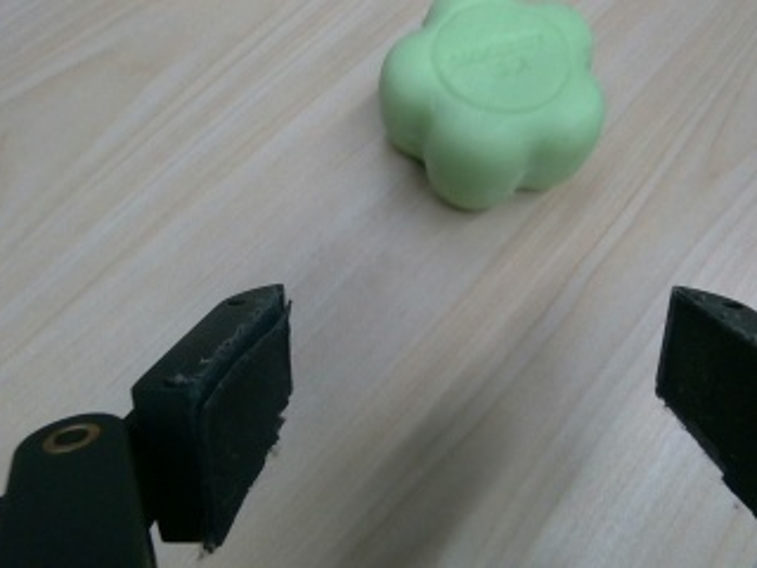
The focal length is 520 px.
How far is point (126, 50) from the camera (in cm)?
17.9
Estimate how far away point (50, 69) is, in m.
0.176
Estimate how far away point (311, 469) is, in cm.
13.8
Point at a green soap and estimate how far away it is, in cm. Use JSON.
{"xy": [488, 88], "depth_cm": 13.6}
